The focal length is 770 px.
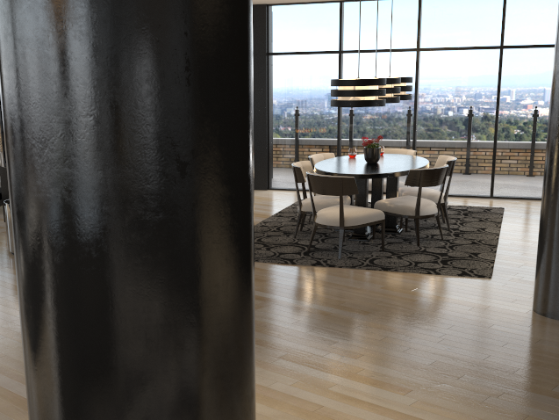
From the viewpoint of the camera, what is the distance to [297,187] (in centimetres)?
830

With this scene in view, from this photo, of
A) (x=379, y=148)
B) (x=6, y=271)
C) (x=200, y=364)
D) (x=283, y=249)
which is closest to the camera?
(x=200, y=364)

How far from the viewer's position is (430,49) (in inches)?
436

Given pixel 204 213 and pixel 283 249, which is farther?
pixel 283 249

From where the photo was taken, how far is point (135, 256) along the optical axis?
2581 mm

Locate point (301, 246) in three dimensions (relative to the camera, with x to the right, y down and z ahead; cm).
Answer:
(22, 38, 800)

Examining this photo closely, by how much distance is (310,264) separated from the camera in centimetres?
725

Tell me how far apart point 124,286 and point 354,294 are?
3.88 metres

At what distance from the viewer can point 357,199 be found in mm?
8240

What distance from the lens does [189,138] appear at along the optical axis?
2572 mm

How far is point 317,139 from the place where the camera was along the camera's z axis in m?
11.8

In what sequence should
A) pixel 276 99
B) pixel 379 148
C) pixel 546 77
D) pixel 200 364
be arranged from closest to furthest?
pixel 200 364 < pixel 379 148 < pixel 546 77 < pixel 276 99

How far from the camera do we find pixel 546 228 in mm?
5668

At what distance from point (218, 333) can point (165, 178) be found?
59 centimetres

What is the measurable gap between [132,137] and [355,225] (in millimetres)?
5125

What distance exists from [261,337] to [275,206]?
548 centimetres

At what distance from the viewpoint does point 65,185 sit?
255 centimetres

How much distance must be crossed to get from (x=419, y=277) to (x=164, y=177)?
4617 mm

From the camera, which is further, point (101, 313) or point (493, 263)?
point (493, 263)

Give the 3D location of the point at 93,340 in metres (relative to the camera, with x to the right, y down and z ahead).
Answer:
(-0.65, 0.45, 2.63)

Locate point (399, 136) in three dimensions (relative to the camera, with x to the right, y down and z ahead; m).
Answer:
(1.72, -1.04, 11.45)

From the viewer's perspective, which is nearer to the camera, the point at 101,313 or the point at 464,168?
the point at 101,313

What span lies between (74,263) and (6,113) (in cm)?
56
